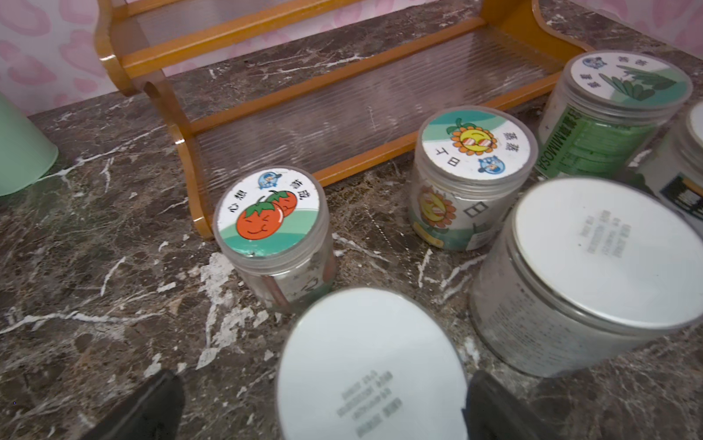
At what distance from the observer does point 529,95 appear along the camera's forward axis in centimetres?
36.6

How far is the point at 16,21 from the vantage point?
0.41m

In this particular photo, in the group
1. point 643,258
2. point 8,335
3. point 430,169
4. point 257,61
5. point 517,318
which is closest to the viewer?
point 643,258

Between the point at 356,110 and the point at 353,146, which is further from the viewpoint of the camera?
the point at 356,110

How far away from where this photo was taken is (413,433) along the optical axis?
121 millimetres

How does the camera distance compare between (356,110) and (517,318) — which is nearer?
(517,318)

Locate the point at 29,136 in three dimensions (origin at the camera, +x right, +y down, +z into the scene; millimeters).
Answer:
(-446, -109, 361)

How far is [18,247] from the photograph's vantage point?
0.31 meters

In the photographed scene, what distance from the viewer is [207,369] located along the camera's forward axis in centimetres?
22.8

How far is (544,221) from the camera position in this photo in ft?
0.57

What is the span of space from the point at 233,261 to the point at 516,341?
0.19 metres

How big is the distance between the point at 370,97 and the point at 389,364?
1.166ft

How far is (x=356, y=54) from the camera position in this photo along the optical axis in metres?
0.50

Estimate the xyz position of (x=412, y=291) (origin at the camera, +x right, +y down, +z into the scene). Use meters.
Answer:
(0.050, 0.057, 0.259)

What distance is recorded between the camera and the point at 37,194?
355 millimetres

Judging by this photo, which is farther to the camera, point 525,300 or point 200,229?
point 200,229

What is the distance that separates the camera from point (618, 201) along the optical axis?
18.0 centimetres

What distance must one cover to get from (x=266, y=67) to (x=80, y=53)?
1.081 ft

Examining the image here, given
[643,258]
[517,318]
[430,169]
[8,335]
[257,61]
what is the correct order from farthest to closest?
[257,61] → [8,335] → [430,169] → [517,318] → [643,258]

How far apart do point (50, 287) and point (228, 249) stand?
249 millimetres

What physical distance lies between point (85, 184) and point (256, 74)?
30.0 cm

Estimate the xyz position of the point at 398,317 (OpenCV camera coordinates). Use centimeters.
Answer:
(2.2, 4.4, 14.7)

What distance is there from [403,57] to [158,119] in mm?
390
